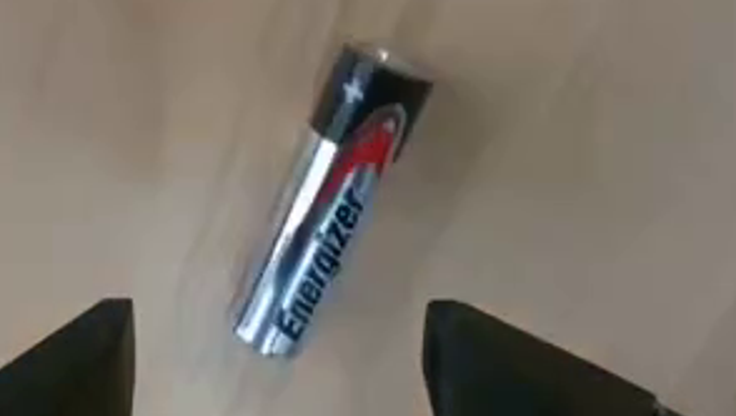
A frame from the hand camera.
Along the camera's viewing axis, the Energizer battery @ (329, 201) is 126 mm out.
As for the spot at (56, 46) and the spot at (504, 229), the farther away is the spot at (504, 229).
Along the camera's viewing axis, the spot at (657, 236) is 148 mm out.
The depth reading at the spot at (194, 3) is 123 mm.
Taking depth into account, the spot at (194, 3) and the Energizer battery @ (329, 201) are 37 mm apart.
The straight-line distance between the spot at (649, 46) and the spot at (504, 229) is 36 mm.
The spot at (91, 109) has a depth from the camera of 128 mm.
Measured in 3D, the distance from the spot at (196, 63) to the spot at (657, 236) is 83 mm.
